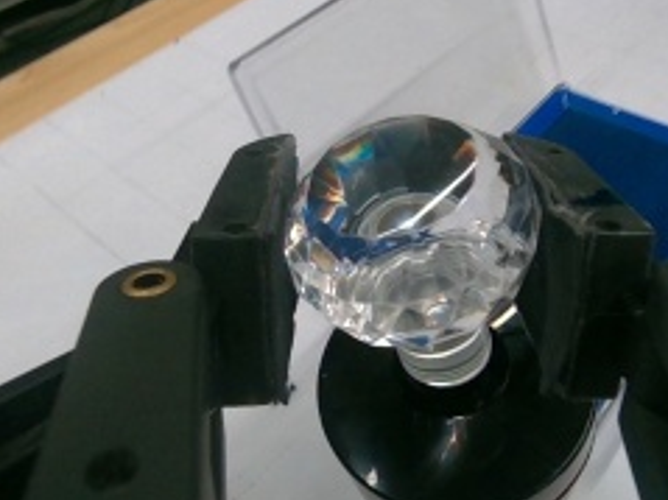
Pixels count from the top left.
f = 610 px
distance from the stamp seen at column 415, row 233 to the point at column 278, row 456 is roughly 12.5 centimetres
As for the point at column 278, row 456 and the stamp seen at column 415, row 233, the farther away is the point at column 278, row 456.
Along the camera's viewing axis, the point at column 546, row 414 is 10.7 centimetres out.
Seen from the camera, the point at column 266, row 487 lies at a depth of 18.3 centimetres.
